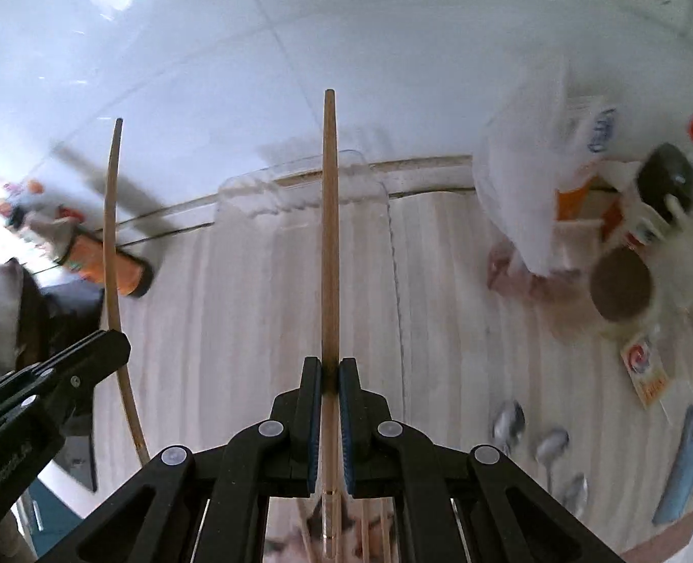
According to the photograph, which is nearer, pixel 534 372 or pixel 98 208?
pixel 534 372

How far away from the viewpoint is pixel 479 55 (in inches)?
6.73

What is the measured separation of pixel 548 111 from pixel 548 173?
1.76 inches

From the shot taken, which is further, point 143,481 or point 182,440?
point 182,440

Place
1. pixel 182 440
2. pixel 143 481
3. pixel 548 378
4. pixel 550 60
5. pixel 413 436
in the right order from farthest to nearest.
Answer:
pixel 182 440
pixel 548 378
pixel 550 60
pixel 413 436
pixel 143 481

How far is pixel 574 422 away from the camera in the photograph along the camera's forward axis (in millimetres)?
230

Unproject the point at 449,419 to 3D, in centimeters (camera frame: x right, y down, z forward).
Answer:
(9.7, 12.8, 26.3)

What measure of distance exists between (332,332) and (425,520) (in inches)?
3.37

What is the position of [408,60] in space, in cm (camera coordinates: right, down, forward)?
(4.7, -16.0, 18.5)

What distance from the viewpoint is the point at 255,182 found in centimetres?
32.2

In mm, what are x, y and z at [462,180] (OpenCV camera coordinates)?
(125, -109, 311)

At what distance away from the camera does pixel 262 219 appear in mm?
369

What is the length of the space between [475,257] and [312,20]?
259 mm

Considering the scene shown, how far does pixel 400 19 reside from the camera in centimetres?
15.1

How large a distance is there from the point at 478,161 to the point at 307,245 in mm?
202

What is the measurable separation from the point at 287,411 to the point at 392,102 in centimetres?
23.7

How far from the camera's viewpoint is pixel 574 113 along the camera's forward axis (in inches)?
5.76

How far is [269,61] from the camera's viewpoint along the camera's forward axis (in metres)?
0.18

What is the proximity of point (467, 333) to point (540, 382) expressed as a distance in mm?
93

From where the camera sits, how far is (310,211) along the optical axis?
1.174 feet

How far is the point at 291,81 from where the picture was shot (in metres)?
0.20

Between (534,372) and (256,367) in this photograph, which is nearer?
(534,372)

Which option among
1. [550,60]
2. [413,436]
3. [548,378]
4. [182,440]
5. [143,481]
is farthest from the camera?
[182,440]
